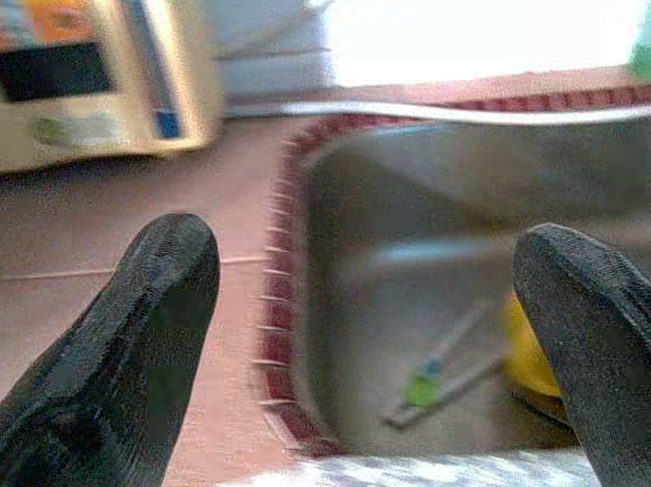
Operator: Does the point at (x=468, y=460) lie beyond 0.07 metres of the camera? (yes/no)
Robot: yes
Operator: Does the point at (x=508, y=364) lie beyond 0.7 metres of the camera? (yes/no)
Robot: no
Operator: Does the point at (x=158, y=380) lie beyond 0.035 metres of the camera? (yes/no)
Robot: yes
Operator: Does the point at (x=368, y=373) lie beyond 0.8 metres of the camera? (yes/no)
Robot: no
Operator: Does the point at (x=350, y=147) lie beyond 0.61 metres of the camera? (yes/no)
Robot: no
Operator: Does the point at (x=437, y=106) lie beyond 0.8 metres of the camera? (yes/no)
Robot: no
